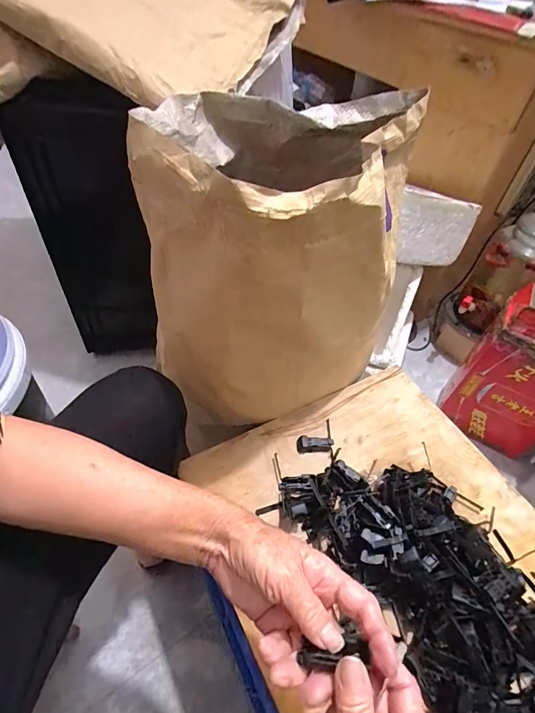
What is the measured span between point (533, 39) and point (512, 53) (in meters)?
0.04

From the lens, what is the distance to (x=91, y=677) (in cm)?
59.6

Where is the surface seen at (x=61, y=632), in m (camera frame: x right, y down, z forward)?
(-0.194, 0.260, 0.357)

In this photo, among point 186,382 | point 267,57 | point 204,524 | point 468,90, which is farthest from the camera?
point 468,90

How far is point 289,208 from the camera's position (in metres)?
0.29

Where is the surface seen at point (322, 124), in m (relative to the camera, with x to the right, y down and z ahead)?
(0.070, -0.298, 0.488)

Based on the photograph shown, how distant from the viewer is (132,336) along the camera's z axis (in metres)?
0.96

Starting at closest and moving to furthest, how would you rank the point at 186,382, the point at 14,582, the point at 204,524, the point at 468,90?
the point at 204,524
the point at 14,582
the point at 186,382
the point at 468,90

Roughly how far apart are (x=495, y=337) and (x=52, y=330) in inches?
43.60

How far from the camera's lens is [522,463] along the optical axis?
891 mm

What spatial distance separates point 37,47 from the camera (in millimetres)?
540

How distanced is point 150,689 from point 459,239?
1006 mm

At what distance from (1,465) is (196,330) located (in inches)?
8.08

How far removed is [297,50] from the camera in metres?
1.06

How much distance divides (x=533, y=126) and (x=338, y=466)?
811 mm

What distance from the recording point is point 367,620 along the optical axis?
0.867ft

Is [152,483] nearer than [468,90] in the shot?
Yes

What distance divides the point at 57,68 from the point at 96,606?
840 mm

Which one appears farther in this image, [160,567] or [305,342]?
[160,567]

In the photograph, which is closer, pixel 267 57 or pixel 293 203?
pixel 293 203

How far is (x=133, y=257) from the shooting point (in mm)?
810

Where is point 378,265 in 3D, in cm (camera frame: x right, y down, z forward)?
(12.1, -9.9, 41.3)

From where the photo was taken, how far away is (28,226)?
1233 mm
